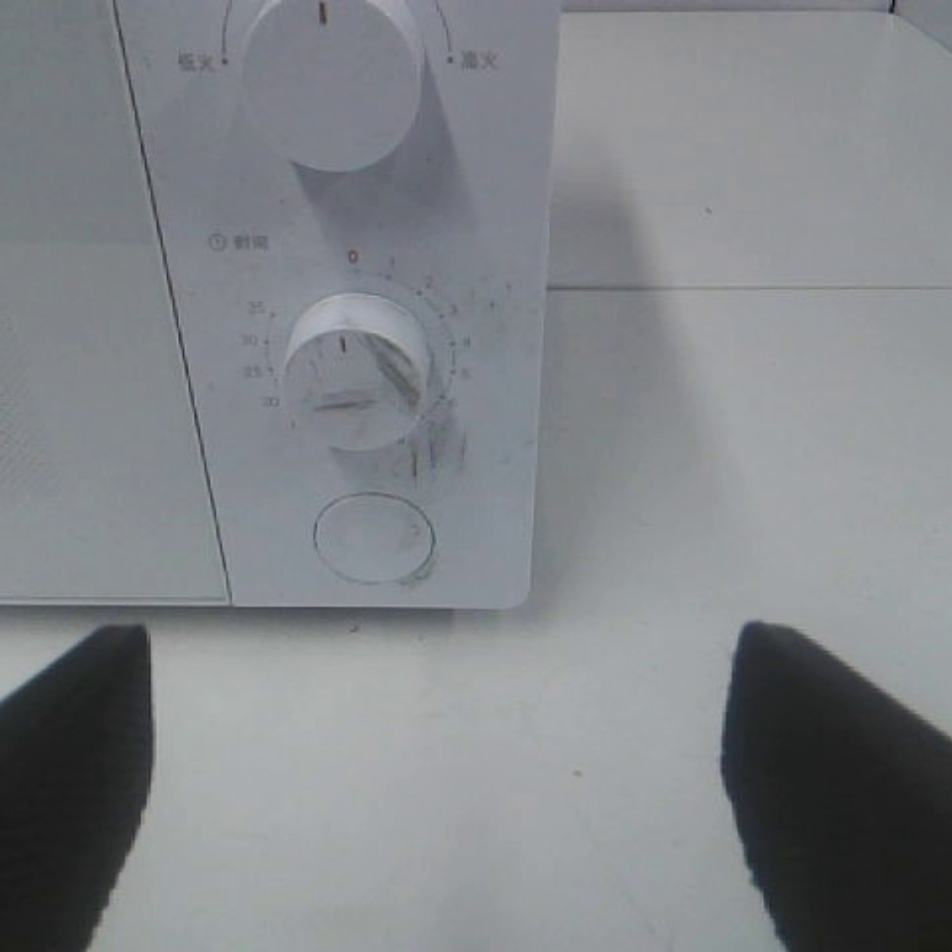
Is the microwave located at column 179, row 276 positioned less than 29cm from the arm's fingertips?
Yes.

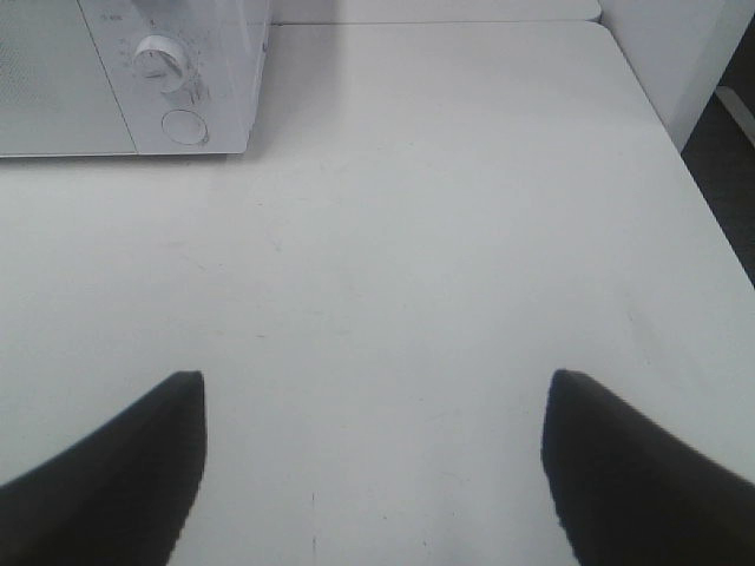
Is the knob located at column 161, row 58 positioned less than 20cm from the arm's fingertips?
No.

